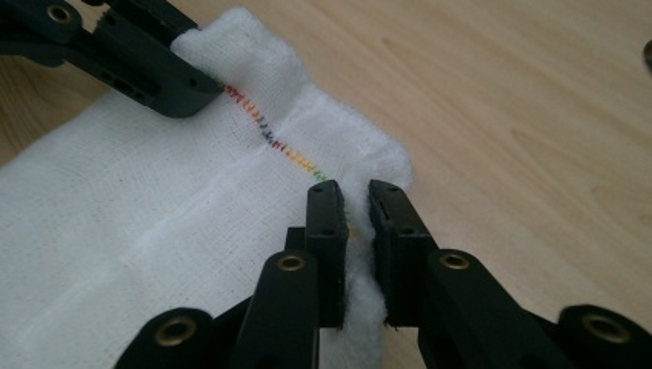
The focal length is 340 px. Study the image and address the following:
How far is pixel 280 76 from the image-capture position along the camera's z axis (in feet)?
0.362

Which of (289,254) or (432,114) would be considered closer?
(289,254)

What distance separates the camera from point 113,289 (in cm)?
9.1

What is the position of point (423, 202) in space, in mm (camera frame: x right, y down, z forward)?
(39, 7, 133)

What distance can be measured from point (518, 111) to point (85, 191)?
175 mm

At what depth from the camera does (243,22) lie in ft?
0.338

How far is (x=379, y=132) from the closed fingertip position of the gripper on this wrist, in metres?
0.026

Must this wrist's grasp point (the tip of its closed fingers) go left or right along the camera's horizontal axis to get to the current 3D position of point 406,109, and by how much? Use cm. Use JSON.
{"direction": "right", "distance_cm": 2.8}

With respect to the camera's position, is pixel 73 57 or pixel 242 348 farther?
pixel 73 57

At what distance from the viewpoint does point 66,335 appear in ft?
0.280

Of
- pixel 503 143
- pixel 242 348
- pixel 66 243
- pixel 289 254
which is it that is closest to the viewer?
pixel 242 348

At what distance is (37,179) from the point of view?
10.1cm

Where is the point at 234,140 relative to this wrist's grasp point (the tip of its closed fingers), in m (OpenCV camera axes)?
(-0.039, -0.021, 0.000)

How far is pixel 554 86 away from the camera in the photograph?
0.528 feet

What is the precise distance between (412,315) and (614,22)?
0.212 meters

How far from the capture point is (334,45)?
166 millimetres

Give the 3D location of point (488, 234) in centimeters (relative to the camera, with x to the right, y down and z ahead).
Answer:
(6.3, 1.9, 12.8)

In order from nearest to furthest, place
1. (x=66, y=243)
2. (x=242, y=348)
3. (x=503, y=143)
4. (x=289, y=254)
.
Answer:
1. (x=242, y=348)
2. (x=289, y=254)
3. (x=66, y=243)
4. (x=503, y=143)

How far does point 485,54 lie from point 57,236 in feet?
0.629

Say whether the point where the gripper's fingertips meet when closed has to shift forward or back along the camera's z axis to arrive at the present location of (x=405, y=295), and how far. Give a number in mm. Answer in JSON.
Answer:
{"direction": "back", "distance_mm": 39}

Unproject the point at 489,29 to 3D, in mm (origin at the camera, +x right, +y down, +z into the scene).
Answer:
(87, -82, 176)

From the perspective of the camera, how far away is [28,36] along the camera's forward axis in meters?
0.089

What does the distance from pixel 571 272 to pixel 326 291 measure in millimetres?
105

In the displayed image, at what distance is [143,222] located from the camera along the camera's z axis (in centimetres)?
9.9

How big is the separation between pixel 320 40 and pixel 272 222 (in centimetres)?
10.8

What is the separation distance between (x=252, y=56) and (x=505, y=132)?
11.3 centimetres

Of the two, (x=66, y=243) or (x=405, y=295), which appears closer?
(x=405, y=295)
